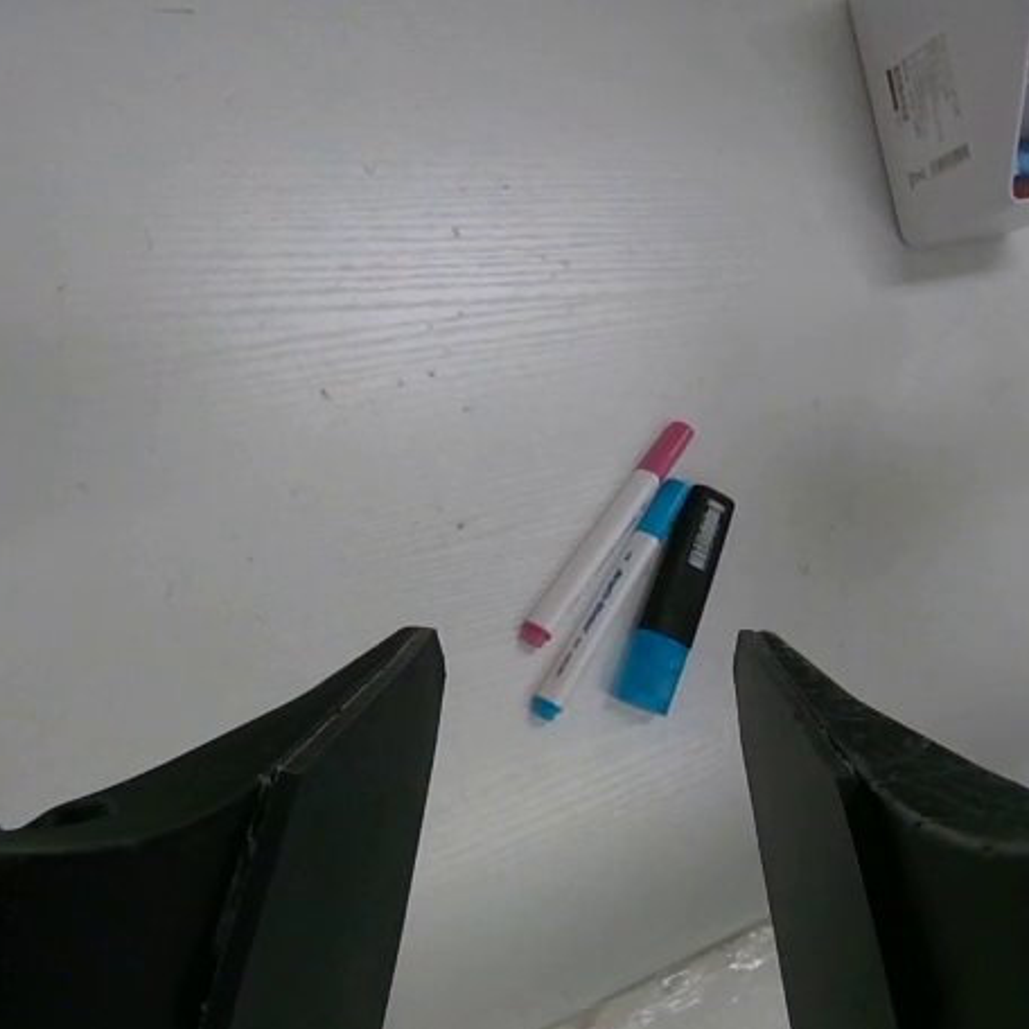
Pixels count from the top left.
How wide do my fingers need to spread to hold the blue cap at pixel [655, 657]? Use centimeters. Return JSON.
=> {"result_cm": 2.5}
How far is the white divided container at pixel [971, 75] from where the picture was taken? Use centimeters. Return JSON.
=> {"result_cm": 41.3}
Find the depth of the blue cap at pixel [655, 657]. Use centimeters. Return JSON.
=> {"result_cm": 38.6}
